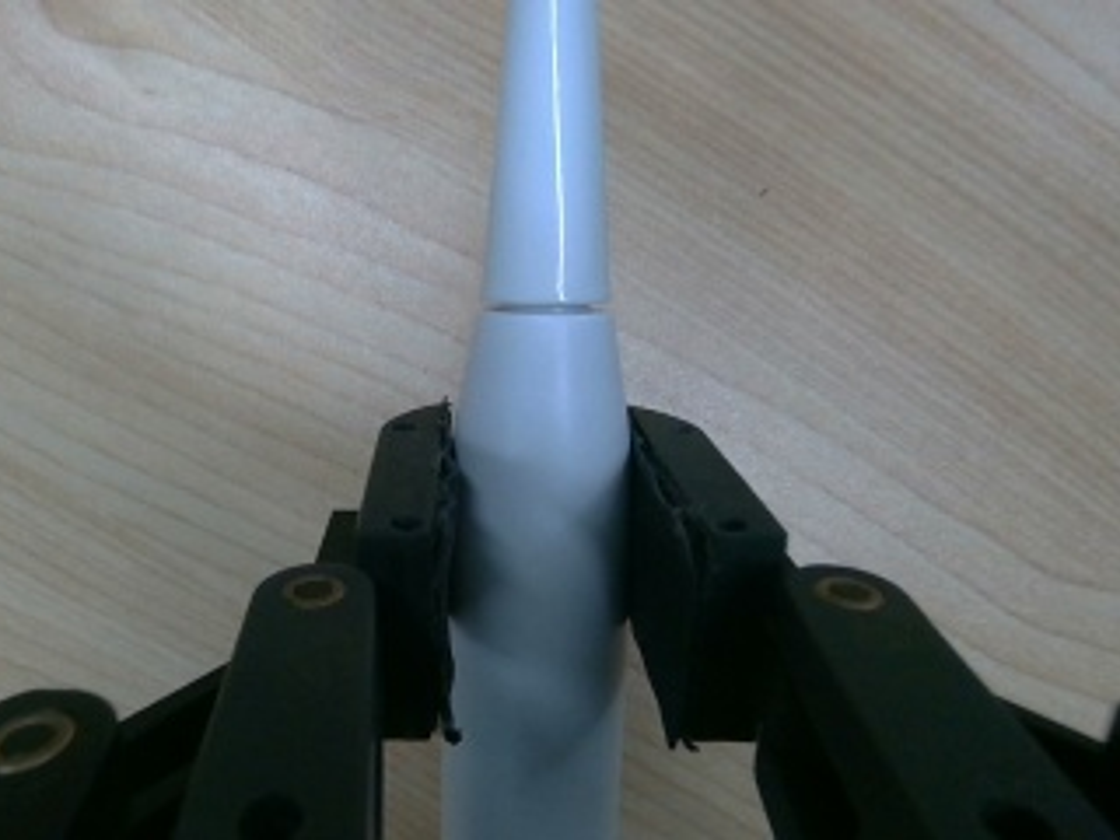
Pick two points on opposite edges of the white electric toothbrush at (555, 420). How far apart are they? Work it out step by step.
Physical size: about 2.0 cm
Edges: (457, 418), (625, 422)
Size in pixels = sqrt((625 - 457)^2 + (422 - 418)^2) = 168 px
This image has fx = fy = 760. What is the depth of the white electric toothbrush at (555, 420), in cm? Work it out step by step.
Distance = focal length * physical size / size in pixels = 760 * 2.0 / 168 = 9.0 cm
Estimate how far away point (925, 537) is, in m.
0.141
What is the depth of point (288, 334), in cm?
14.2
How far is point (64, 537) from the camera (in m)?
0.141
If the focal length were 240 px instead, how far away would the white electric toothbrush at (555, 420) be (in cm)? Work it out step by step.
Distance = focal length * physical size / size in pixels = 240 * 2.0 / 168 = 2.9 cm
